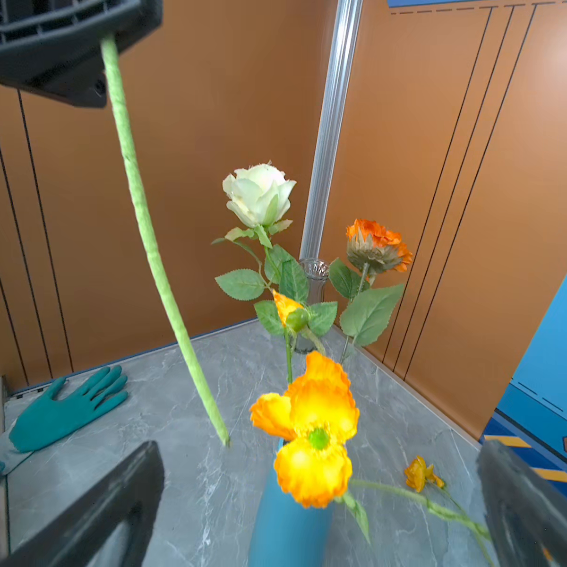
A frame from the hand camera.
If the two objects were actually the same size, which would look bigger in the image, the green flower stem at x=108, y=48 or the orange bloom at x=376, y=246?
The green flower stem.
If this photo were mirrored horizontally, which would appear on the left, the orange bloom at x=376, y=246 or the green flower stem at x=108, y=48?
The orange bloom.
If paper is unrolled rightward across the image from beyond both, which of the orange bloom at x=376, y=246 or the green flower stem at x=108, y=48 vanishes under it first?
The green flower stem.
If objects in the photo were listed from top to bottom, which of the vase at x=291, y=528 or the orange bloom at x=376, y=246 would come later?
The vase.
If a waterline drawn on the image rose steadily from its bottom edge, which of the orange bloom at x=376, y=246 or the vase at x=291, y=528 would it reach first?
The vase.
